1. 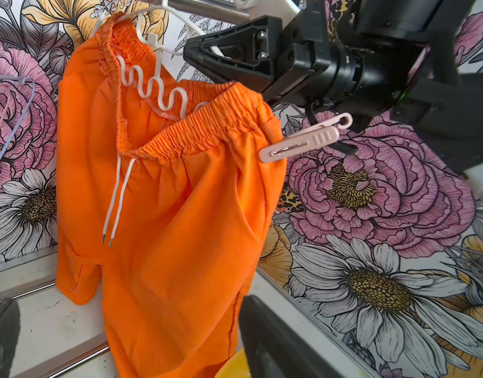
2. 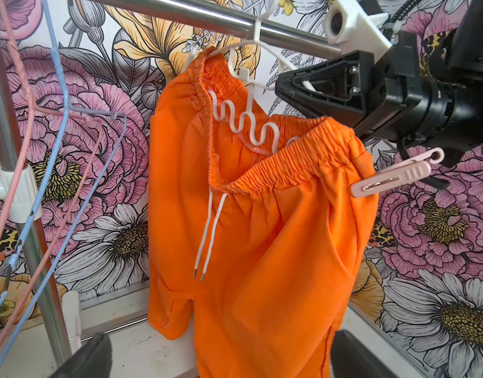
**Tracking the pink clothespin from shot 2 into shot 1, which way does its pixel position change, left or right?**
left

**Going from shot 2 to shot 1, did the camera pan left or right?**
right

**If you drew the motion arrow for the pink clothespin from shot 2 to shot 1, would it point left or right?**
left

